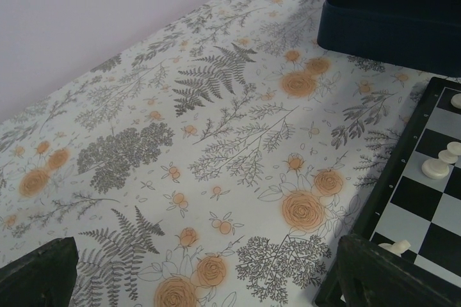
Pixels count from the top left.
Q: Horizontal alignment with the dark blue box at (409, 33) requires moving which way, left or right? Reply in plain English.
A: Right, as far as I can tell.
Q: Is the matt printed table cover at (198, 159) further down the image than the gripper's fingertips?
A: No.
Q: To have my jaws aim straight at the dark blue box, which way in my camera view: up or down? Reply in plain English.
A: Head up to aim at the dark blue box.
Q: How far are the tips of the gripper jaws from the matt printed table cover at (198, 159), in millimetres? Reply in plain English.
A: roughly 232 mm
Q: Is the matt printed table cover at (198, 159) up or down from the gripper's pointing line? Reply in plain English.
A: Go down.
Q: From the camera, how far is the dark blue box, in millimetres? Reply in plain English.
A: Roughly 309 mm.
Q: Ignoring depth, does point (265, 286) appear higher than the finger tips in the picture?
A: No.
